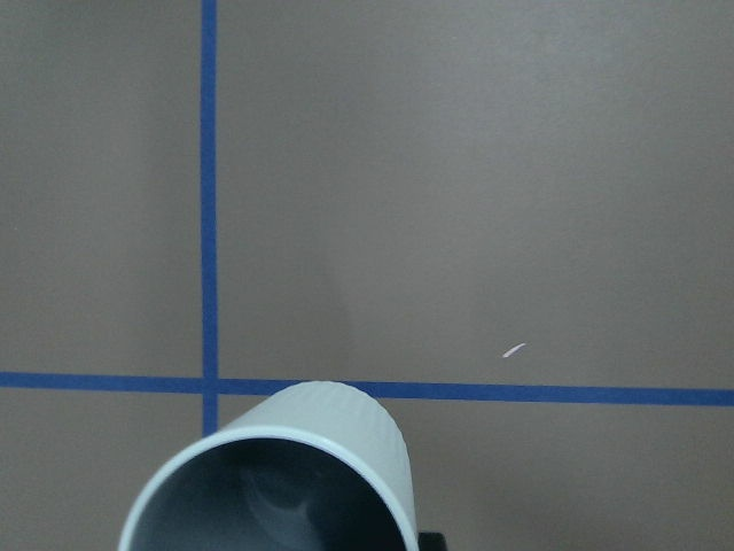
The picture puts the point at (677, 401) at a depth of 316 mm.
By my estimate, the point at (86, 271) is 341 mm from the camera.
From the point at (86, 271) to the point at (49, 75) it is 131 mm.
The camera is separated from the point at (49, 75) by 344 mm.
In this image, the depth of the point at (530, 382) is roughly 322 mm.
